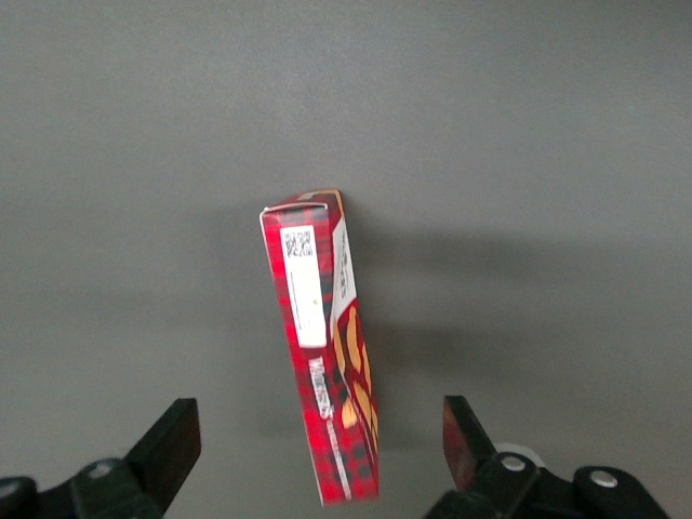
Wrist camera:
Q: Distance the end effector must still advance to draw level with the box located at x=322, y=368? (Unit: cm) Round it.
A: 10
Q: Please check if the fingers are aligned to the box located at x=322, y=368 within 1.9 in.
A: Yes
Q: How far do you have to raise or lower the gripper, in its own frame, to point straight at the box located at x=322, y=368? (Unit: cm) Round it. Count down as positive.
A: 3
